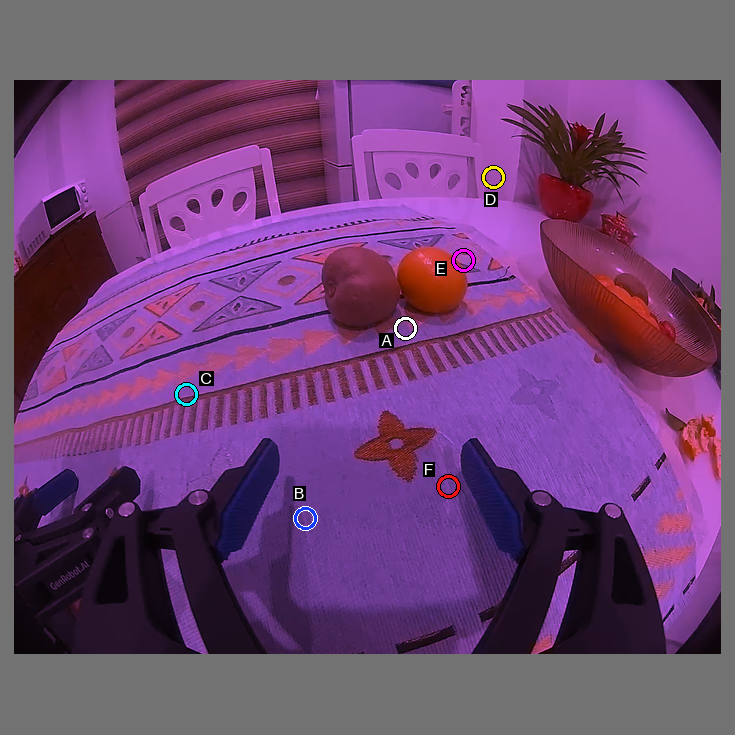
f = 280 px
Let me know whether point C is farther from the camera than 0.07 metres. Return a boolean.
true

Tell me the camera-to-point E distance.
I'd estimate 0.274 metres.

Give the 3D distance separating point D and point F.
Just about 0.866 metres.

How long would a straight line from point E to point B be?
Just about 0.281 metres.

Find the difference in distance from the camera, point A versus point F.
I'd say 0.080 metres.

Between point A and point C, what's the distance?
My estimate is 0.171 metres.

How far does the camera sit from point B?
Point B sits about 0.118 metres away.

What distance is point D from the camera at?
Looks like 0.621 metres.

